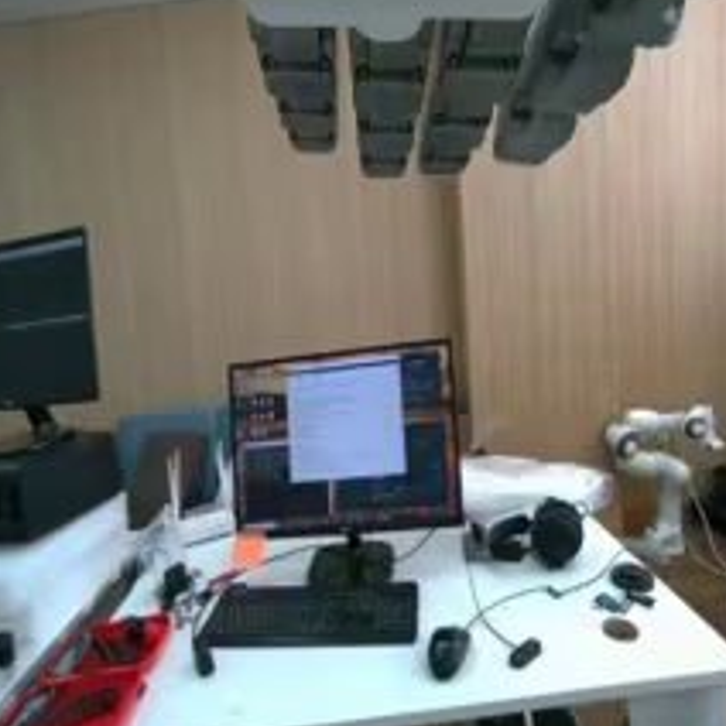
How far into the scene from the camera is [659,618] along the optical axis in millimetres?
851

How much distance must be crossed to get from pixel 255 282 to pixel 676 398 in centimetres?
246.2

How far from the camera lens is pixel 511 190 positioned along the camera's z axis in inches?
98.33

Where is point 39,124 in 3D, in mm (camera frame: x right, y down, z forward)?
(-1846, -1023, 2636)

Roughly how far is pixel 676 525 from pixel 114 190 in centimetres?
339.0

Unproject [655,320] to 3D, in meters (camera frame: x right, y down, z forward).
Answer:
(1.649, -0.182, 2.630)

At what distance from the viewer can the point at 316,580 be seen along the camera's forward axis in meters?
1.074

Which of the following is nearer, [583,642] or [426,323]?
[583,642]

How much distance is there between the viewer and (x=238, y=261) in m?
2.689

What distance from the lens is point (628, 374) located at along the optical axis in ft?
8.641

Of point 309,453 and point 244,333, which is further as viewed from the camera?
point 244,333

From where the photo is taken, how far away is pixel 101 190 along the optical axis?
265.8 cm

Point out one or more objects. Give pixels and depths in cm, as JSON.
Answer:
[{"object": "keyboard", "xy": [313, 614], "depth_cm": 95.6}, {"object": "mouse", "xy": [450, 652], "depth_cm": 79.2}, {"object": "white desk", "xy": [535, 662], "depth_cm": 79.3}, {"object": "monitor", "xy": [347, 440], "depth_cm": 110.0}]

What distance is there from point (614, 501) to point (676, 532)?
30.4cm

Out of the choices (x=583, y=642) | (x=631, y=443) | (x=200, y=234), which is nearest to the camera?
(x=583, y=642)

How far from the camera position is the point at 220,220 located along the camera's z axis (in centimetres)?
267.4

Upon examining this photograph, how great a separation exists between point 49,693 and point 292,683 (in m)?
0.436

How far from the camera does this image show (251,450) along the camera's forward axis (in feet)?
3.719
